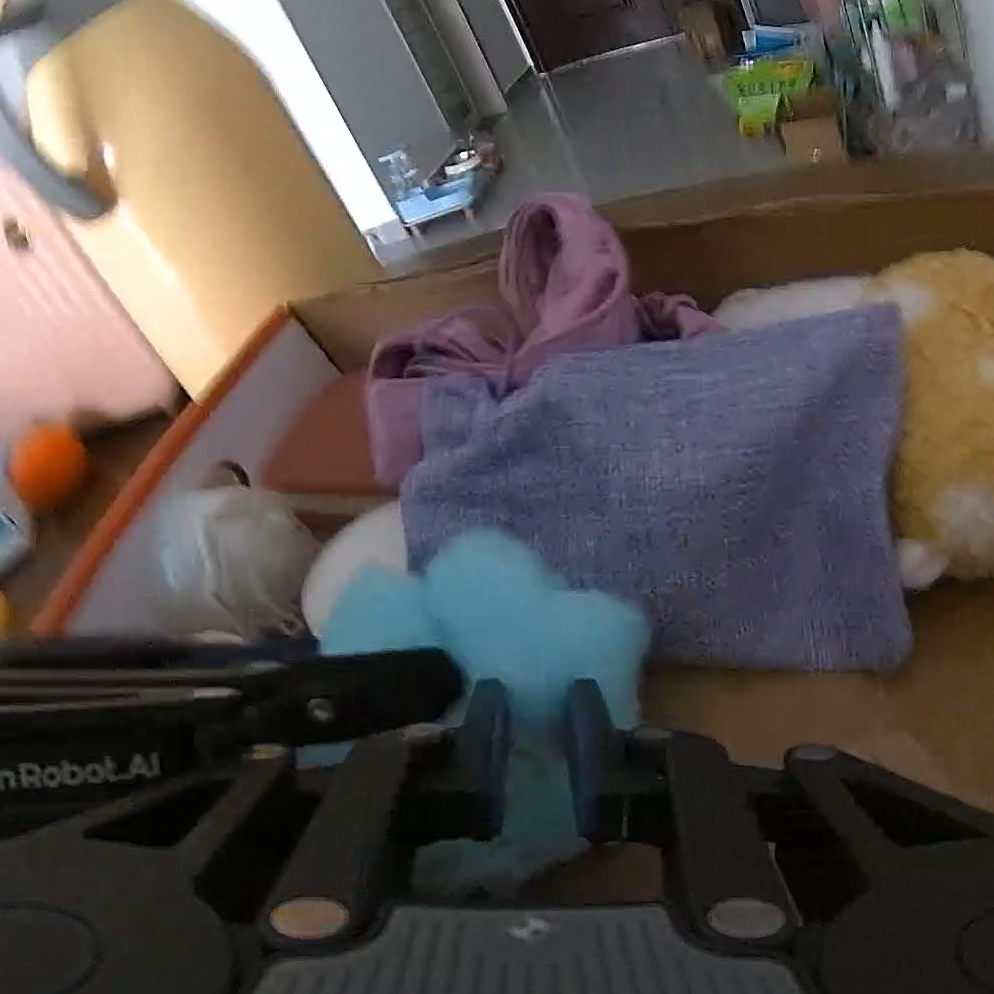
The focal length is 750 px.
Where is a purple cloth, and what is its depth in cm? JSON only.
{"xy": [710, 482], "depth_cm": 17.5}
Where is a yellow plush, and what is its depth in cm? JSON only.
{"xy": [988, 437], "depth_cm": 15.4}
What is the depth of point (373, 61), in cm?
255.5
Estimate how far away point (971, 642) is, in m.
0.170
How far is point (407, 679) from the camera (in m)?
0.152
